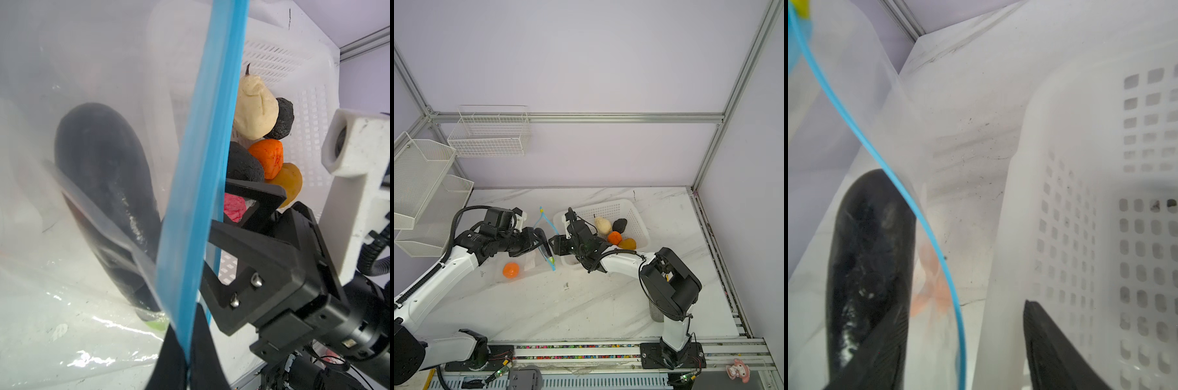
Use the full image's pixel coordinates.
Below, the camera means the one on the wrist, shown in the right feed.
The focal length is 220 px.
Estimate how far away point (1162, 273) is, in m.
0.153
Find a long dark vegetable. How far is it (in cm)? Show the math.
Position in the image: (871, 243)
Edge pixels: (827, 277), (912, 284)
Apparent size = √((912 − 827)² + (284 − 277)²) = 85 px
Real size ≈ 4.1 cm
Depth = focal length × real size / apparent size = 220 × 4.1 / 85 = 10.6 cm
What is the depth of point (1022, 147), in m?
0.129
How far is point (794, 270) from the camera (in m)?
0.464
